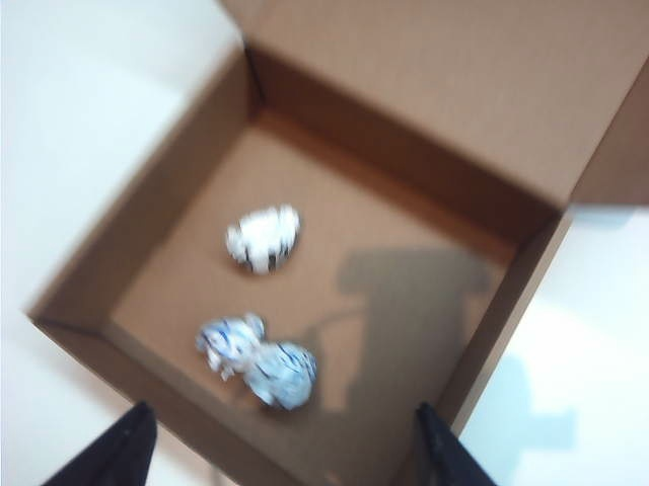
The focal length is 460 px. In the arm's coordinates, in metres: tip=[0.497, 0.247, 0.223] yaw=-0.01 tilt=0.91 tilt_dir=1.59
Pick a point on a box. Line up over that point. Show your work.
Box: pixel (429, 132)
Going straight down, the gripper lands at: (327, 417)
Gap right in the image ≈ 0.053 m
Gap up in the image ≈ 0.140 m
Image right, in the arm's axes = (cos(yaw), sin(yaw)) = (cos(-0.01), sin(-0.01)) = (1.000, -0.010)
Image up, in the arm's axes = (-sin(yaw), cos(yaw)) = (0.010, 1.000)
Move = gap right × image right + gap up × image up = 0.053 × (1.000, -0.010) + 0.140 × (0.010, 1.000) = (0.054, 0.139) m
Target = tip + move = (0.497, 0.247) + (0.054, 0.139) = (0.551, 0.386) m
Length of the move = √(0.054² + 0.139²) = 0.149 m
Lined up before the move (within 0.02 m)? 0.149 ≥ 0.02, so no
